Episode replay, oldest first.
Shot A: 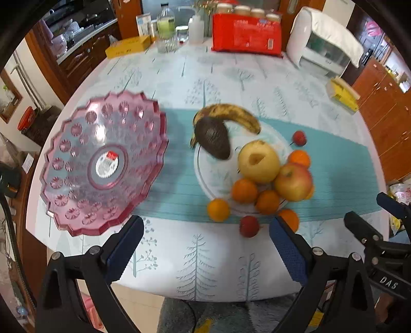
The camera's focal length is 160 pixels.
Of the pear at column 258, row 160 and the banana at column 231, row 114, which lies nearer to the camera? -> the pear
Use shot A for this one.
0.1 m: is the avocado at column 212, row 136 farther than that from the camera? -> yes
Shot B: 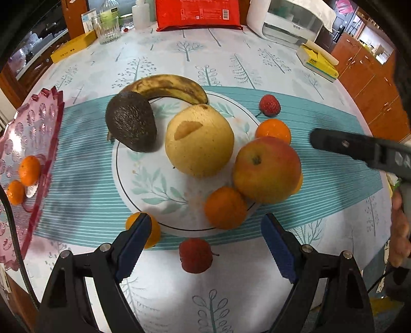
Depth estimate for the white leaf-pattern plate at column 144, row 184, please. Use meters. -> about 0.164 m
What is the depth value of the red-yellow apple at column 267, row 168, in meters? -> about 0.124 m
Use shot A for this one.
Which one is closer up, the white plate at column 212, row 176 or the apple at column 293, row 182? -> the apple
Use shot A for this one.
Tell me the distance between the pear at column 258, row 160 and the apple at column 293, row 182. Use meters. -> about 0.065 m
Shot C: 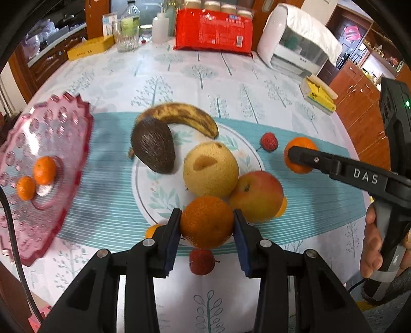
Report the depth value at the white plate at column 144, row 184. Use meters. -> about 0.203 m
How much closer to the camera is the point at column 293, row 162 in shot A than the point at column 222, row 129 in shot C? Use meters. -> 0.040 m
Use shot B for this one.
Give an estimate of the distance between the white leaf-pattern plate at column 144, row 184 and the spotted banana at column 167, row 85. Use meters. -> about 0.137 m
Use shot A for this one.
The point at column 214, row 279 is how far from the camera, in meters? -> about 0.205 m
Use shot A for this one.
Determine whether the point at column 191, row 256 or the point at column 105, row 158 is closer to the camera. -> the point at column 191, row 256
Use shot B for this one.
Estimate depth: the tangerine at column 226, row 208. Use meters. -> about 0.132 m
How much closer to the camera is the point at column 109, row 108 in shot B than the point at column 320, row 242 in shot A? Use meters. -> 0.085 m
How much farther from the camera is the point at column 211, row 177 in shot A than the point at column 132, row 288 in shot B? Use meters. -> 0.147 m
